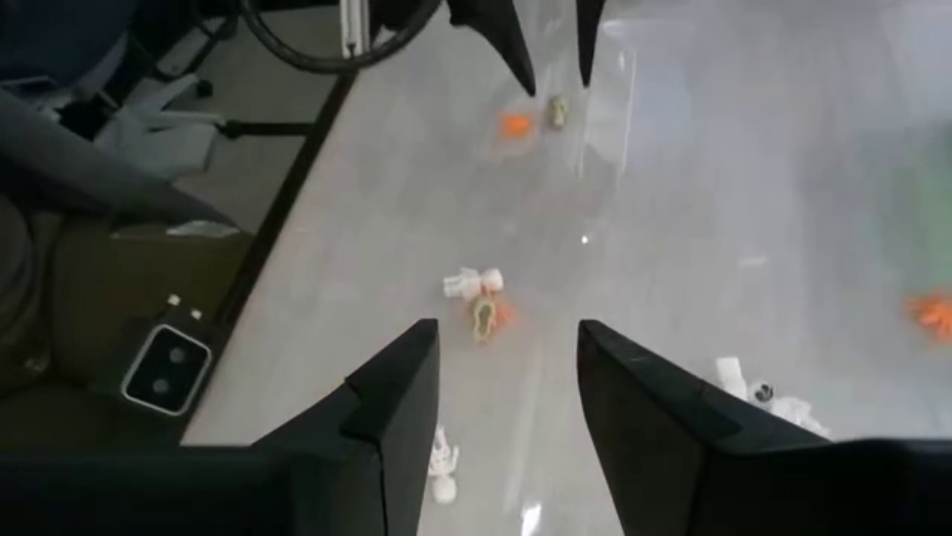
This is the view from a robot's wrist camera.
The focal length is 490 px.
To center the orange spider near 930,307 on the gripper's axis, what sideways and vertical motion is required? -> right by 21.0 cm, down by 4.5 cm
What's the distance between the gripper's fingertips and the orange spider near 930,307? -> 24.4 cm
